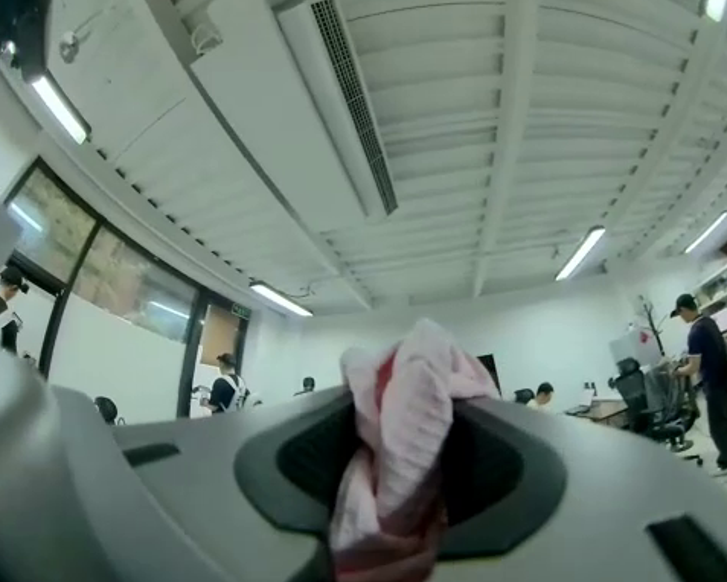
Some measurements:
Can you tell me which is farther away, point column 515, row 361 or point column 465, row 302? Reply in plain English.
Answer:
Point column 465, row 302.
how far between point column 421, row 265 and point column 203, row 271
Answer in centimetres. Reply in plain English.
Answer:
roughly 296 cm
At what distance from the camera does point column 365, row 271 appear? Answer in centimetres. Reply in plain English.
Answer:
I'd say 323 cm.
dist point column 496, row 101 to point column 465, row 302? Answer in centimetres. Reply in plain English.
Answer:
~309 cm
